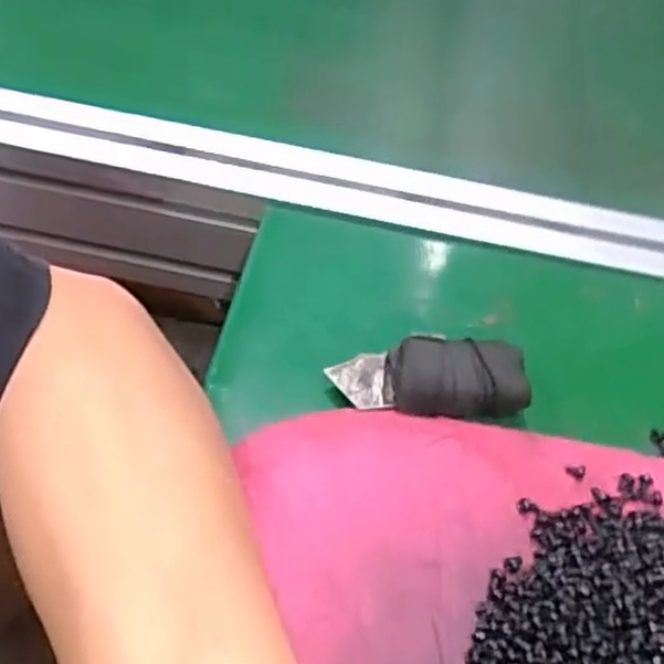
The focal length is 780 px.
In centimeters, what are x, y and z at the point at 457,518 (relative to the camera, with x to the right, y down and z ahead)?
(4.1, 6.0, 25.9)

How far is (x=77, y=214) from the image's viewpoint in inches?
15.51

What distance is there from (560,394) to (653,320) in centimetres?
5.1

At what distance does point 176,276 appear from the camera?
0.411 metres

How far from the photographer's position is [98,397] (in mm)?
238

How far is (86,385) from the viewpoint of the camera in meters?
0.244

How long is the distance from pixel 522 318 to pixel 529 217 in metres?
0.060

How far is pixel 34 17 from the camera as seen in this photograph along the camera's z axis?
41.95 inches

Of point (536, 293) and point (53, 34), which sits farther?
point (53, 34)

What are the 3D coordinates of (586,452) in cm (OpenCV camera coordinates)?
(8.9, 4.2, 27.9)

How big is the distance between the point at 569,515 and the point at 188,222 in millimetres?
221

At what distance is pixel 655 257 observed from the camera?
1.185 feet

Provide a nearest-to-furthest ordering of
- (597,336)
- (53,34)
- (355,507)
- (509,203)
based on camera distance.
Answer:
1. (355,507)
2. (597,336)
3. (509,203)
4. (53,34)

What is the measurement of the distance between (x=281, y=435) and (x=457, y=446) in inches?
2.42

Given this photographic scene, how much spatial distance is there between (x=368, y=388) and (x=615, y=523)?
92mm

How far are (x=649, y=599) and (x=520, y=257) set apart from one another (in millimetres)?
159

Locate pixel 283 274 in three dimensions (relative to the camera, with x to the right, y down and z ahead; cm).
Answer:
(-2.0, -2.4, 32.5)

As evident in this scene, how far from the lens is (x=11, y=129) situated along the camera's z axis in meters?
0.370

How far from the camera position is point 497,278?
1.124 feet

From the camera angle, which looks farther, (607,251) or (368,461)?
(607,251)

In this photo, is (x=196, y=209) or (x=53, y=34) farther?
(x=53, y=34)

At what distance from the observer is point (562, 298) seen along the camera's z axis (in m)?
0.339

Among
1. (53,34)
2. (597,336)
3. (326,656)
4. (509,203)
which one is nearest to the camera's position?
(326,656)
